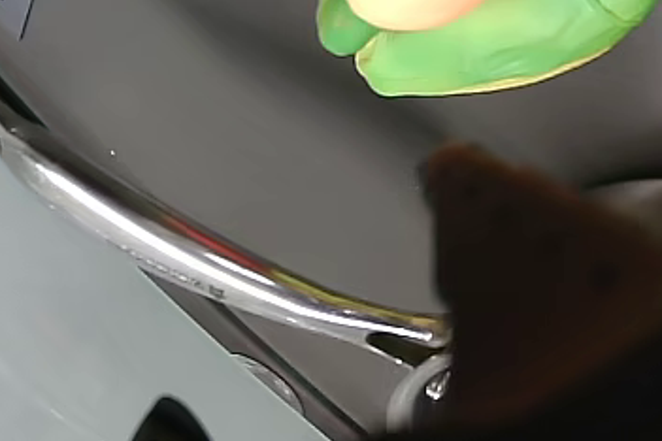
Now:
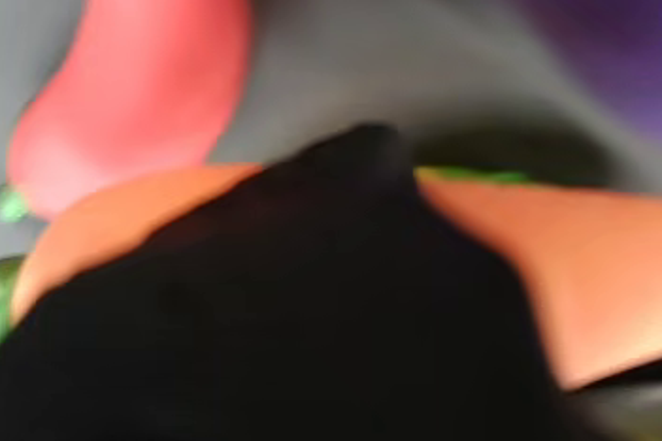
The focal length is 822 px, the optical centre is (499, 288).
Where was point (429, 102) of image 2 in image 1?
out of view
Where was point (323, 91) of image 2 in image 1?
out of view
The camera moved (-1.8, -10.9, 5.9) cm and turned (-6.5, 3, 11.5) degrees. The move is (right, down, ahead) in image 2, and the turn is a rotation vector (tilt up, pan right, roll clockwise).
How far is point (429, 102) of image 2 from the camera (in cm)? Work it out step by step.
Match in image 1: out of view, so can't triangulate
Depth by eye ≈ 16.5 cm
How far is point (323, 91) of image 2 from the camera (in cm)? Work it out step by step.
Match in image 1: out of view, so can't triangulate
Depth by eye ≈ 16.8 cm
